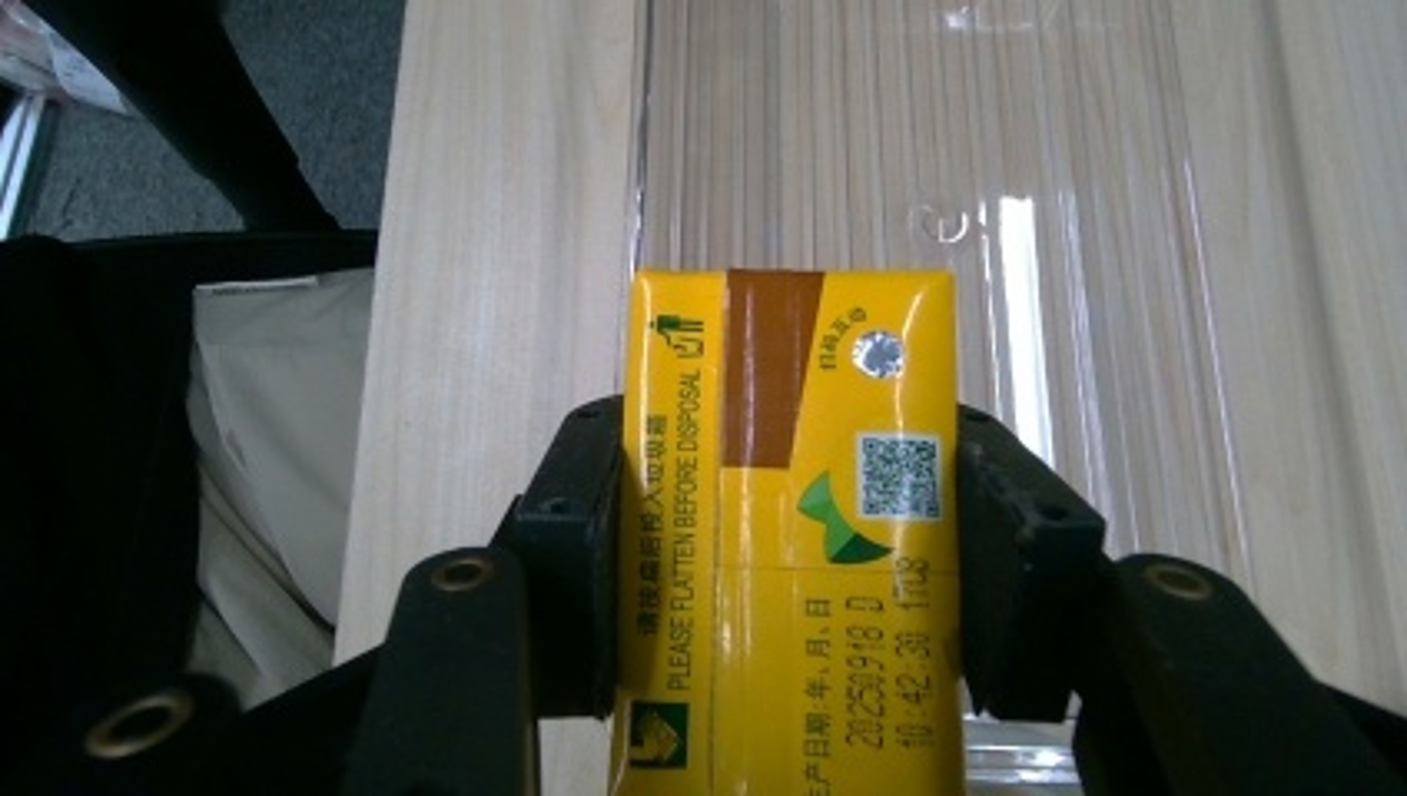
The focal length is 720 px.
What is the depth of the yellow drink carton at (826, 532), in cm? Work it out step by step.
True size ≈ 3.3 cm
Opposite edges: (622, 532), (957, 532)
Apparent size = 957 − 622 = 335 px
Depth = focal length × true size ÷ apparent size = 720 × 3.3 ÷ 335 = 7.1 cm
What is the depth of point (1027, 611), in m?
0.07
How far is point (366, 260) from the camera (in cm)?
39.3
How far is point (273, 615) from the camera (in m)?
0.28
